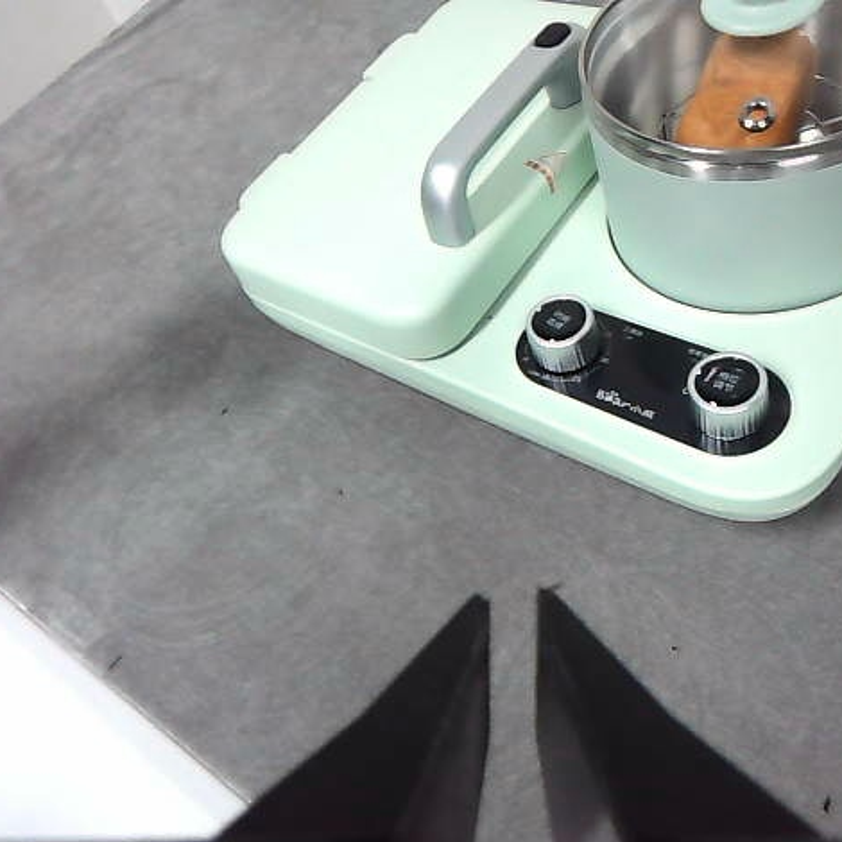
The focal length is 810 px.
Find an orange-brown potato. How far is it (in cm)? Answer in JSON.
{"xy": [744, 86], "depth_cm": 34.8}
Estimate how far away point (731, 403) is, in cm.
33.7
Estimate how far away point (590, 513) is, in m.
0.405
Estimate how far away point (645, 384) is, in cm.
37.1
